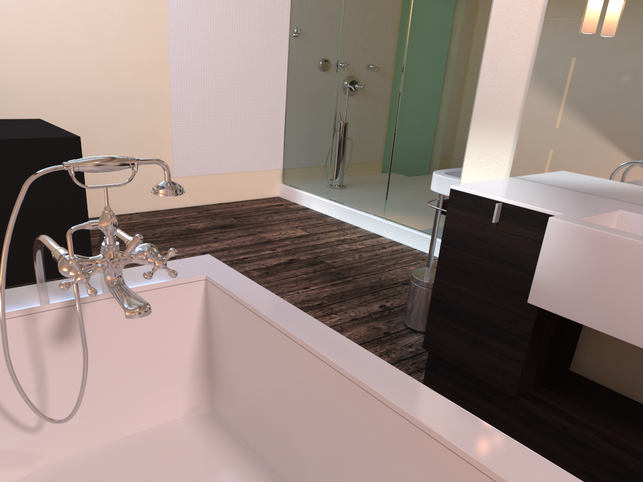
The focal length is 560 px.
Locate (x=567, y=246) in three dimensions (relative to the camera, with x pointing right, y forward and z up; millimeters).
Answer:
(674, 1525, 45)

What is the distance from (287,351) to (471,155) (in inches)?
53.8

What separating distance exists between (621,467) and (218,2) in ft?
13.3

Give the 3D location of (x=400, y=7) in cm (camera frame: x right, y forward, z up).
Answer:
(53, 374, 172)

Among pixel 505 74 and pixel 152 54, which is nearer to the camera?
pixel 505 74

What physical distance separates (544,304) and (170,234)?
2903 millimetres

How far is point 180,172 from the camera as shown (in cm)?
451

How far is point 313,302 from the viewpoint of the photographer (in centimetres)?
299

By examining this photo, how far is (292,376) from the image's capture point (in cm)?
126

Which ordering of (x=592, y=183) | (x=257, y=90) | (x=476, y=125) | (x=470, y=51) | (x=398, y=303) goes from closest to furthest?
(x=592, y=183), (x=476, y=125), (x=398, y=303), (x=470, y=51), (x=257, y=90)

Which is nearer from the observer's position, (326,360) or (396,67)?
(326,360)

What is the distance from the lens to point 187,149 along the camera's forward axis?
448cm

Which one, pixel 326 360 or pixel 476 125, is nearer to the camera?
pixel 326 360

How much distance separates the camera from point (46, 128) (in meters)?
3.07

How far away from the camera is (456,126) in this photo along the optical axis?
3.54 meters

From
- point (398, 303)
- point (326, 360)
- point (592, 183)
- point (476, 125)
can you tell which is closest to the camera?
point (326, 360)

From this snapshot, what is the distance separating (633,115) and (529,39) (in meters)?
0.48

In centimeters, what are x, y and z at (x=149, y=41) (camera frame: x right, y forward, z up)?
(-125, 404, 161)

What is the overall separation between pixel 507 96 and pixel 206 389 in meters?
1.51

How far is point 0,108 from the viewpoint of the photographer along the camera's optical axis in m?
3.59

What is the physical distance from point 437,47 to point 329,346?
2.93m

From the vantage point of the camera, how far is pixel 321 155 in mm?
4652

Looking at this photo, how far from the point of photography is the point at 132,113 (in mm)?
4118
